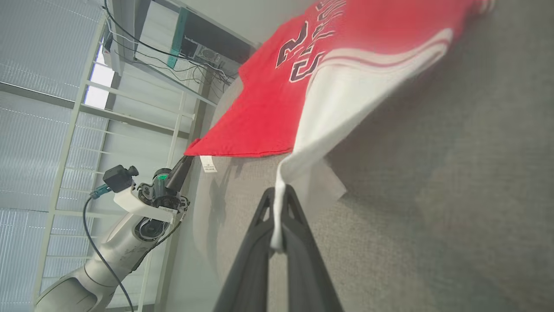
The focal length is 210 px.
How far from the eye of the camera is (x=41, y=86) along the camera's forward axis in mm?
1289

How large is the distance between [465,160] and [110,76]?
194.5 cm

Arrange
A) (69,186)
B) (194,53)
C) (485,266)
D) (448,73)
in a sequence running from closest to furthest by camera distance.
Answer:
1. (485,266)
2. (448,73)
3. (194,53)
4. (69,186)

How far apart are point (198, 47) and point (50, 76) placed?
1.092 m

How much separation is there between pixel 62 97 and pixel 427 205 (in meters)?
1.974

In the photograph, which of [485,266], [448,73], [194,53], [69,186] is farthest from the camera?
[69,186]

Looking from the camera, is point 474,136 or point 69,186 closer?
point 474,136

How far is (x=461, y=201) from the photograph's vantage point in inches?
4.66

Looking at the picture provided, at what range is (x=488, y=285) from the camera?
3.94 inches

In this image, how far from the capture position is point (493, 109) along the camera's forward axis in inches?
4.53

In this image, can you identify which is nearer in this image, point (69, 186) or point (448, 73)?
point (448, 73)

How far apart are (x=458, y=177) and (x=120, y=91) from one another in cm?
191.5

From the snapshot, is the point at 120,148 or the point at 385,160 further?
the point at 120,148

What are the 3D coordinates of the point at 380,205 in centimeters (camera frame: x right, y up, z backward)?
(7.7, -3.7, -15.4)

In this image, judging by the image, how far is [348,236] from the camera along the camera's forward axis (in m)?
0.171

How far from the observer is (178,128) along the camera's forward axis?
1.724 metres

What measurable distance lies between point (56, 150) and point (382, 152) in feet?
6.353

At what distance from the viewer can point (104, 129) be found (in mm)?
1485

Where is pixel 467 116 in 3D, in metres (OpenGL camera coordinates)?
(0.116, 0.023, -0.124)

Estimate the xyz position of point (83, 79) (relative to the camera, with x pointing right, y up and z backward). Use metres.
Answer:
(-1.286, 0.509, -1.380)

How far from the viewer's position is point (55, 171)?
4.435 ft

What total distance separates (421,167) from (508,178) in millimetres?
42

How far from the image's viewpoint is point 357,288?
0.509 feet
